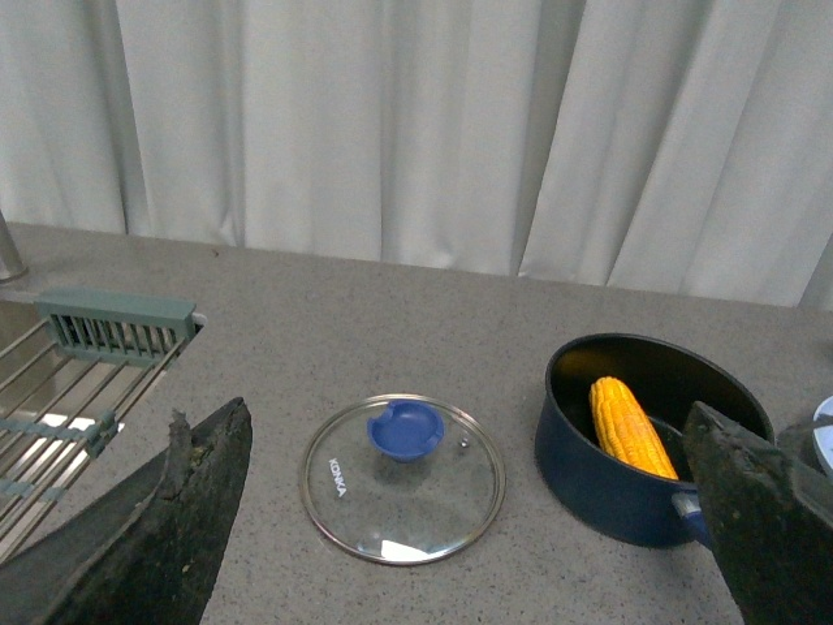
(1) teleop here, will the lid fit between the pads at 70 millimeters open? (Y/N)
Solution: N
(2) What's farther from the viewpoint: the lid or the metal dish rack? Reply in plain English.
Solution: Of the lid and the metal dish rack, the more remote from the camera is the metal dish rack.
